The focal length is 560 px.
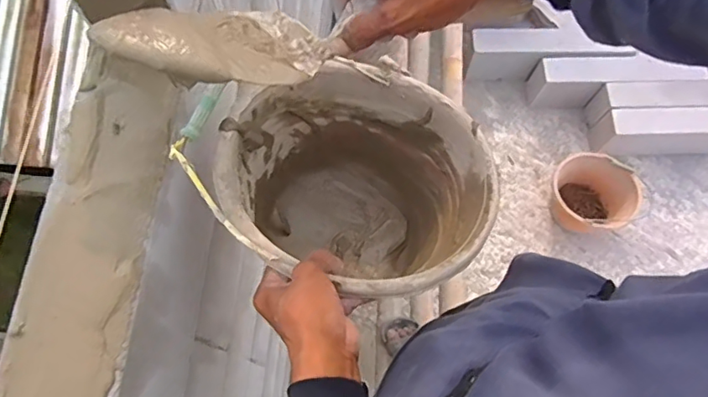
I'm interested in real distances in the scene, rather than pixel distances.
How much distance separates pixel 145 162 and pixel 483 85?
1.940 metres

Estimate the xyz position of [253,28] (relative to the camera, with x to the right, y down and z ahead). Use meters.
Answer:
(-0.077, -0.131, 0.432)

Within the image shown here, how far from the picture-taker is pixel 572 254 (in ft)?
6.679

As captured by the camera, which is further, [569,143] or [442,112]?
[569,143]

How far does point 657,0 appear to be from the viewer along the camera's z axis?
0.346 m

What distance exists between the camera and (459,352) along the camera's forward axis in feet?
1.546

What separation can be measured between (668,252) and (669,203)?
20.7 cm

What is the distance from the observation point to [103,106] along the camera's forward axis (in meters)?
0.520

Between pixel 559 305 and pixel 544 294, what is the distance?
0.031 metres

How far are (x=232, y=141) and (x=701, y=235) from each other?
2127 millimetres

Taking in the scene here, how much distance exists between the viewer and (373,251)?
0.725 metres

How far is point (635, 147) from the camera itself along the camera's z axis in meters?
2.213

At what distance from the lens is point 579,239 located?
2059 mm

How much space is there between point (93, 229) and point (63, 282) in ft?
0.160

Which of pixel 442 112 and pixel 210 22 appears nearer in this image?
pixel 210 22

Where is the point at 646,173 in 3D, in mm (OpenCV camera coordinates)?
(1150, -97, 2207)

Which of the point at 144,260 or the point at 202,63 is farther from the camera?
the point at 144,260

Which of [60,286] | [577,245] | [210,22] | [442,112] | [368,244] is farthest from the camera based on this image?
[577,245]

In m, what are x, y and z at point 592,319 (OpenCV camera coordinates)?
(0.154, 0.078, 0.363)

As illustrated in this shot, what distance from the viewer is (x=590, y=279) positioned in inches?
20.28

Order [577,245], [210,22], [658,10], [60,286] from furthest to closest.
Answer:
[577,245], [60,286], [210,22], [658,10]

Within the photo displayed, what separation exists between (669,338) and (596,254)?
1.916 metres

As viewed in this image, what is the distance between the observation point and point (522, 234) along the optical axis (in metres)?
2.064
